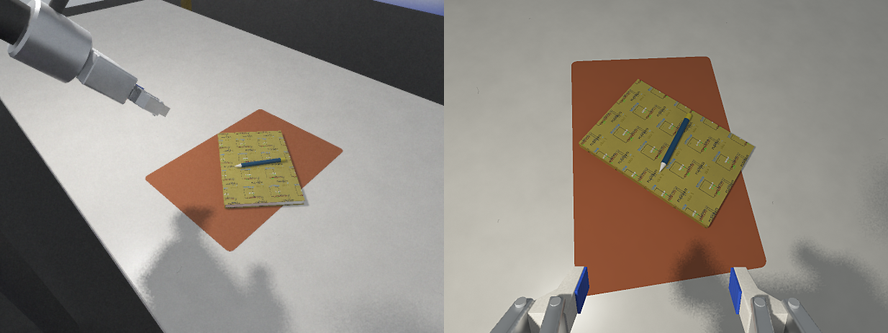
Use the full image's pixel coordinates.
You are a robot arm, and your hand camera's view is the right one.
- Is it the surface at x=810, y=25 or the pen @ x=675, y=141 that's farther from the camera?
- It's the surface at x=810, y=25.
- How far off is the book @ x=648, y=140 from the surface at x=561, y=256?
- I'd say 200 mm.
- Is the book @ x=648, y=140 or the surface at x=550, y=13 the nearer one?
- It's the book @ x=648, y=140.
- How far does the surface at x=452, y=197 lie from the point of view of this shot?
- About 367 mm from the camera.
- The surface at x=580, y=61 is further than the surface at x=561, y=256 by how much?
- 134 mm, approximately.
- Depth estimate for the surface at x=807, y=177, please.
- Its depth is about 430 mm.
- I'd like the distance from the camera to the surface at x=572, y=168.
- It's roughly 400 mm from the lens.
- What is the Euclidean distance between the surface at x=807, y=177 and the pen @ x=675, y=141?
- About 219 mm, straight-line.
